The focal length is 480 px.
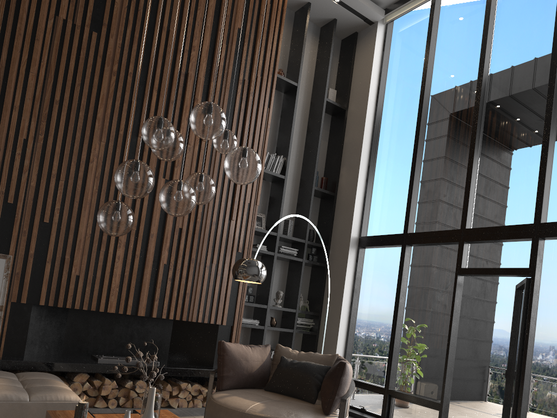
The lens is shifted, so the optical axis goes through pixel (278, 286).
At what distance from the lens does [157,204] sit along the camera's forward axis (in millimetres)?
5477

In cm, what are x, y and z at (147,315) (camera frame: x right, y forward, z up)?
(-151, 549, -33)

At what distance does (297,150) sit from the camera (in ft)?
23.8

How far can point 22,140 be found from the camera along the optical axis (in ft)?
15.4

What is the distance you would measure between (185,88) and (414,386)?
15.0 ft

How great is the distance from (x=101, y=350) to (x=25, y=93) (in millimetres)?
2843

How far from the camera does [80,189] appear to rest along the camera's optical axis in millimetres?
5012

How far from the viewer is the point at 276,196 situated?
684 cm

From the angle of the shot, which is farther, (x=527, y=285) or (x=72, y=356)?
(x=72, y=356)

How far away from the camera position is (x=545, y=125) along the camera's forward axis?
16.3 ft

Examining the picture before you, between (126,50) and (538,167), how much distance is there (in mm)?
4644

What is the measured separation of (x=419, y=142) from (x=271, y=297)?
2.88 metres

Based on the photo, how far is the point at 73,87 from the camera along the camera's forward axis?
16.3 ft

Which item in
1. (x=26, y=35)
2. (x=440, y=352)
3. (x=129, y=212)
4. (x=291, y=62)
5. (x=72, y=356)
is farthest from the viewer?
(x=291, y=62)

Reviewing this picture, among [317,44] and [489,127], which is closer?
[489,127]

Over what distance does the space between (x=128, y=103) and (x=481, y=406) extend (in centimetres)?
806

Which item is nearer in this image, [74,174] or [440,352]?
[74,174]

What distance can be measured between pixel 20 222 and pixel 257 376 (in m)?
2.85

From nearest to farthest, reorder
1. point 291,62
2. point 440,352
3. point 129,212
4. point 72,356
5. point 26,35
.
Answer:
1. point 129,212
2. point 26,35
3. point 72,356
4. point 440,352
5. point 291,62

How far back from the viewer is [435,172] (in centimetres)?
617

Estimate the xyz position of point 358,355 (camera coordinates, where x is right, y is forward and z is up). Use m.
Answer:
(1.14, 6.82, -0.99)

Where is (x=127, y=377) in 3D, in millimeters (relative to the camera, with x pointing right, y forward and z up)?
(-1824, 5731, -1093)

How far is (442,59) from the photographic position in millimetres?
6341
